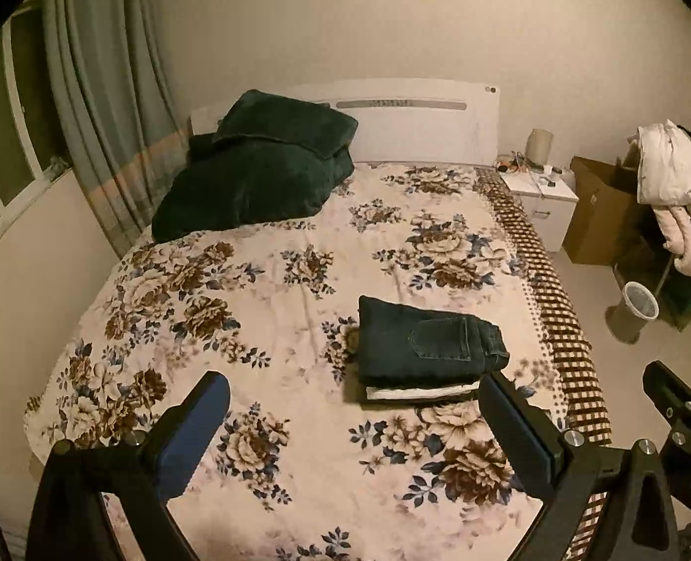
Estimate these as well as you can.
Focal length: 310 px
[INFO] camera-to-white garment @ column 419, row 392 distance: 21.8 inches
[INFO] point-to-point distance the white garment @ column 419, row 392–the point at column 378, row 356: 4.4 inches
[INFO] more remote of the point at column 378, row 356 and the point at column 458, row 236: the point at column 458, row 236
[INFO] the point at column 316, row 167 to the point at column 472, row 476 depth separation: 29.2 inches
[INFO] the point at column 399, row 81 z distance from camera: 50.2 inches
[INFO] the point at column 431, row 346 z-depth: 22.6 inches
